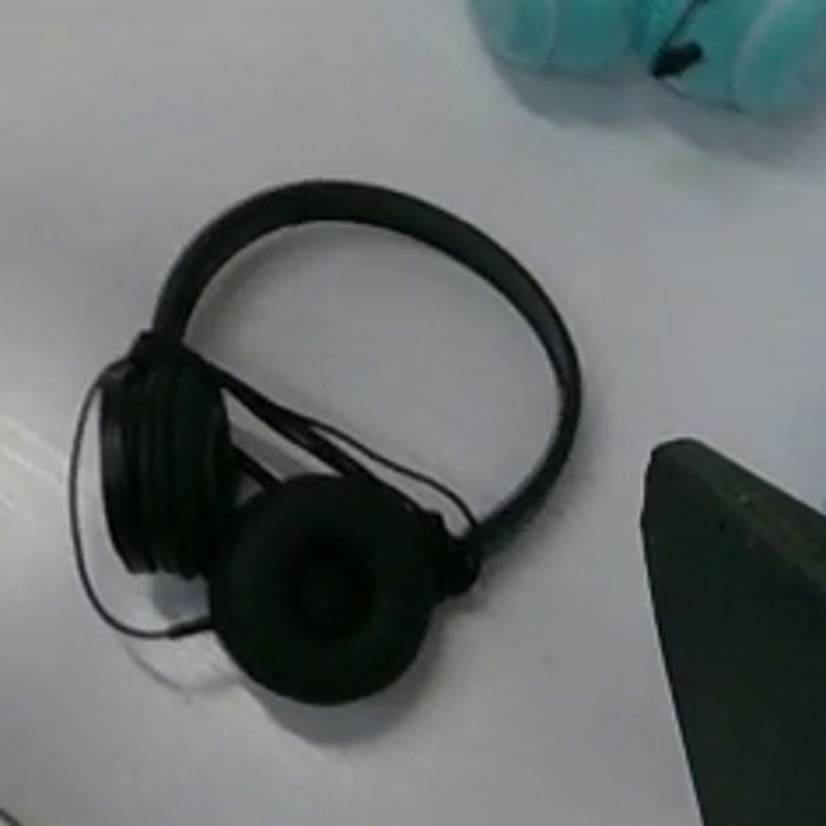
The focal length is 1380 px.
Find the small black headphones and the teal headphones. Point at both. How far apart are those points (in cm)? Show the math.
Small black headphones: pixel (323, 568), depth ≈ 41.0 cm
Teal headphones: pixel (750, 15), depth ≈ 45.3 cm
Difference across the image ≈ 22.4 cm
Depth difference = 45.3 − 41.0 = 4.3 cm
Total distance = √(difference across the image² + depth difference²) = √(22.4² + 4.3²) = 22.8 cm
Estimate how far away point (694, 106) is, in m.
0.517
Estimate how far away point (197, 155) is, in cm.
53.1
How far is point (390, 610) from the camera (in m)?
0.407
